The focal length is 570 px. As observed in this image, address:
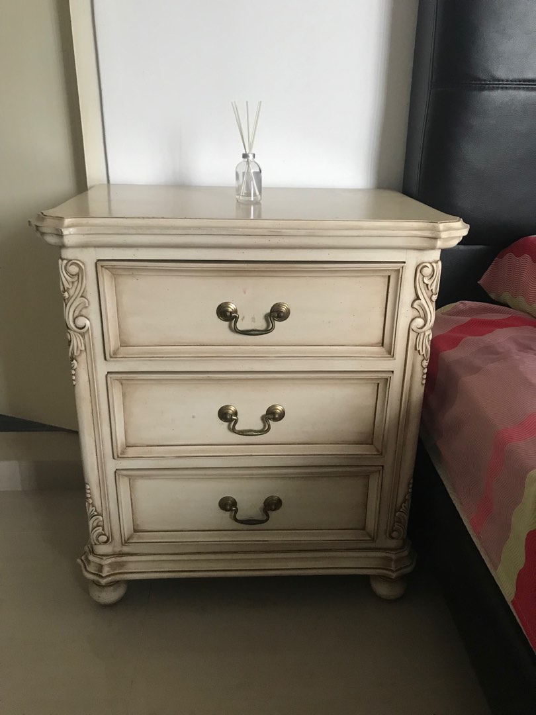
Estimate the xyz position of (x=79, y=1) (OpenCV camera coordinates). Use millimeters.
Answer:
(-372, -700, 1119)

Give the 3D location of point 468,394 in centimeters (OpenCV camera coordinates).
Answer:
(32, 6, 90)

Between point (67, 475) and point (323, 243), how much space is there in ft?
3.18

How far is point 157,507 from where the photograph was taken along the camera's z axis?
1.03 metres

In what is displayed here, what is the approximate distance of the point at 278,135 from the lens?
1217 millimetres

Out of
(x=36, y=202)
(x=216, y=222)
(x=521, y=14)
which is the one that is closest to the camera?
(x=216, y=222)

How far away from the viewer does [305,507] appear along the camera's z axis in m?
1.04

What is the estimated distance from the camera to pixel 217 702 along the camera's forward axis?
933 millimetres

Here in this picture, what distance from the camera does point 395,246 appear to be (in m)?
0.87

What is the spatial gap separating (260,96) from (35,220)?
0.59 meters

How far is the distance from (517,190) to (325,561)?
833 millimetres

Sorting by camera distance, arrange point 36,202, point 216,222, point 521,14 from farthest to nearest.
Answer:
point 36,202
point 521,14
point 216,222

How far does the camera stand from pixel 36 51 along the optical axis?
3.95 feet

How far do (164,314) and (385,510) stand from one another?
538mm

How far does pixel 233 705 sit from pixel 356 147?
110cm

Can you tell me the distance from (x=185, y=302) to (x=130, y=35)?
2.06 feet

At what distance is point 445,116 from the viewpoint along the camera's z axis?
3.68ft

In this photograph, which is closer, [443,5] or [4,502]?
[443,5]

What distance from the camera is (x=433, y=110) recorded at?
1128 mm

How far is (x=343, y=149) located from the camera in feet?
4.07

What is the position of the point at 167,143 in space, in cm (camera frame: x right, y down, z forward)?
(-21, -45, 121)

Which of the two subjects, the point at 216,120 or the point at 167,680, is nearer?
the point at 167,680

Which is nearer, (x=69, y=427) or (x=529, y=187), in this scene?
(x=529, y=187)
